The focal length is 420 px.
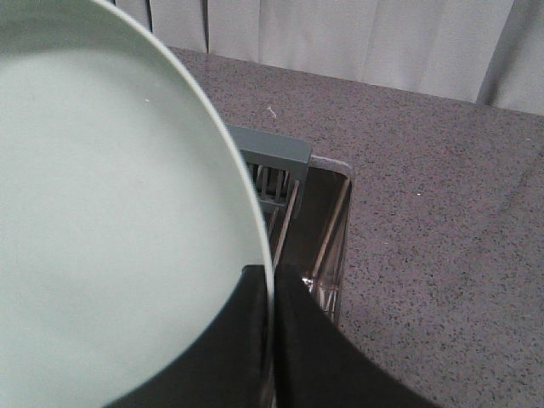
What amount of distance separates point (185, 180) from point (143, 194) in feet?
0.056

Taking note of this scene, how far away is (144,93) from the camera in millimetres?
135

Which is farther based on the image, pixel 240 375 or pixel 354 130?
pixel 354 130

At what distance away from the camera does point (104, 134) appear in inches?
5.60

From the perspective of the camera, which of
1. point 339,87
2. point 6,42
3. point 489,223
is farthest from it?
point 339,87

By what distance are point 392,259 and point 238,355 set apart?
0.972 ft

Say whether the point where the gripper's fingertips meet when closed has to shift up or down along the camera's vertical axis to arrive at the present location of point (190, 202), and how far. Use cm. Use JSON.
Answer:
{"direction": "up", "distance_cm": 2.6}

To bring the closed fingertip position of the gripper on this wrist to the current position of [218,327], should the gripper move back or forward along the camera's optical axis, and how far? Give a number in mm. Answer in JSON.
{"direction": "back", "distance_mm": 38}

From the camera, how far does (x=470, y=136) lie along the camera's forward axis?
49.2 centimetres

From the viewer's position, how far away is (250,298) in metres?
0.094

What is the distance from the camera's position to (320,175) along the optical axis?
440mm

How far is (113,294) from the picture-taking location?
0.149m

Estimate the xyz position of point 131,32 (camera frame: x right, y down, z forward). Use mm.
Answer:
(-41, -46, 124)

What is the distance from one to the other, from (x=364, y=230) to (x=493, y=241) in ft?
0.378

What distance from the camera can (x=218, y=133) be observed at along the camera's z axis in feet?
0.393

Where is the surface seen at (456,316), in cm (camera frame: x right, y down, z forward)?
(13.8, 9.5, 31.3)

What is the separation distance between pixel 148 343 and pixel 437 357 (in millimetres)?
221

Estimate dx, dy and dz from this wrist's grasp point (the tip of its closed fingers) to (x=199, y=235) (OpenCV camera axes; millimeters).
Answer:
(-23, -15, 15)

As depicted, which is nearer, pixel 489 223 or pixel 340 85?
pixel 489 223

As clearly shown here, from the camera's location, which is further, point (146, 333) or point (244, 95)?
point (244, 95)

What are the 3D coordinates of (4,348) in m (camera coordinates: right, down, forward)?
(-0.100, 0.060, 0.158)

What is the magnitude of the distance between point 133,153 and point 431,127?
1.427 feet

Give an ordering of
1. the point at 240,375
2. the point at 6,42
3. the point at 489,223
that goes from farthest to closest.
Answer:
the point at 489,223 > the point at 6,42 > the point at 240,375

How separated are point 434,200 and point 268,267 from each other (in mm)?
336

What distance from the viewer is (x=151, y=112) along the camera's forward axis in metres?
0.136

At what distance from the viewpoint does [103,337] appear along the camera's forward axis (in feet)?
0.497

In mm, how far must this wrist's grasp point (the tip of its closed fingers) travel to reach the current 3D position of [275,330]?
20
